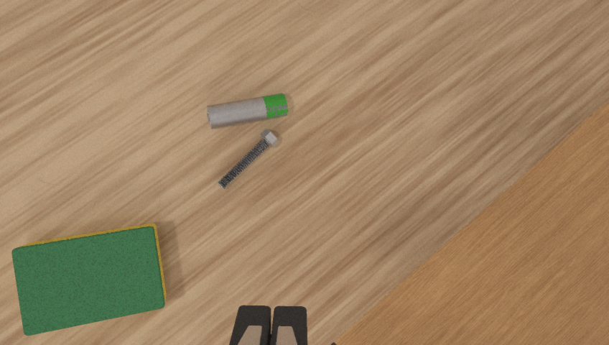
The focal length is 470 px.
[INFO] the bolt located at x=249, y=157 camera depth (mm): 423
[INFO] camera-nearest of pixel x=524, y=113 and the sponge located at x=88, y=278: sponge located at x=88, y=278
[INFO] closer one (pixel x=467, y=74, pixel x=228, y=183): pixel x=228, y=183
